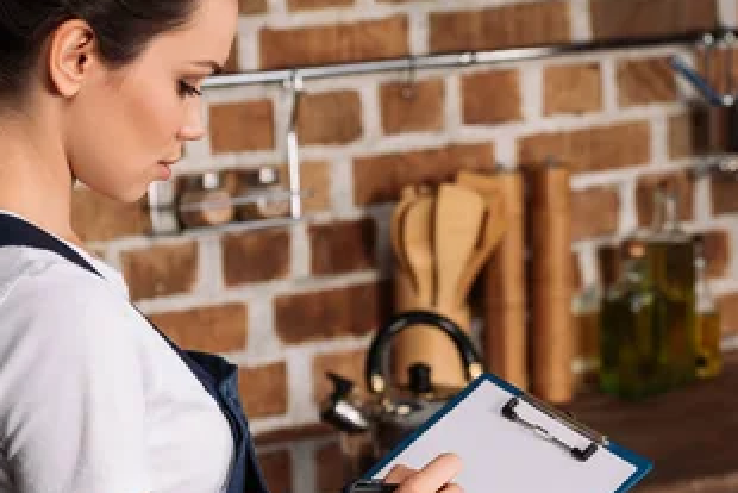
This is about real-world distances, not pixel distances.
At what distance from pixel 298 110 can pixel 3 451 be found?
1.74 m

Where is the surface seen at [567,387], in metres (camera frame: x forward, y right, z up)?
(3.38, 0.31, -0.22)

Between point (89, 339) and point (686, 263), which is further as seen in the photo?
point (686, 263)

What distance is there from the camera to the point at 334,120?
328 centimetres

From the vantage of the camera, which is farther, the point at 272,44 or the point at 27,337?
the point at 272,44

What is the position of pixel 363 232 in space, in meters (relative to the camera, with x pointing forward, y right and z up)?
(3.32, -0.01, 0.02)

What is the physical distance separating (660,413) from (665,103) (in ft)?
1.83

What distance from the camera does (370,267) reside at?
3.34 meters

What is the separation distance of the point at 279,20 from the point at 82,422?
5.77 feet

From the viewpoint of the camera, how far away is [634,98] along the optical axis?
139 inches

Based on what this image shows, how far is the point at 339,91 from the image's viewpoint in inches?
129

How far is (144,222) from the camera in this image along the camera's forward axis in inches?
124

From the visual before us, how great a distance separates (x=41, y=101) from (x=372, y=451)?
50.8 inches

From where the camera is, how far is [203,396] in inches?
66.7

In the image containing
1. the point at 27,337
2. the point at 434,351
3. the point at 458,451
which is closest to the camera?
the point at 27,337

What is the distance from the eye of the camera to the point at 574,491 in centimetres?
188

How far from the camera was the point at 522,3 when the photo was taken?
3421 millimetres

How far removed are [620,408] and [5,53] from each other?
1.87 m

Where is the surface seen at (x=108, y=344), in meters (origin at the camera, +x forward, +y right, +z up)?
(1.53, -0.18, -0.07)

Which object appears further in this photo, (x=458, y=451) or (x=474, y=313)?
(x=474, y=313)

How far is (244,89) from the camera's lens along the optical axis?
10.5 ft

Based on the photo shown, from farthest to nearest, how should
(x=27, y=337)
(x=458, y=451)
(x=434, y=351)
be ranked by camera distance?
(x=434, y=351) → (x=458, y=451) → (x=27, y=337)

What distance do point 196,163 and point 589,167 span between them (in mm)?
682
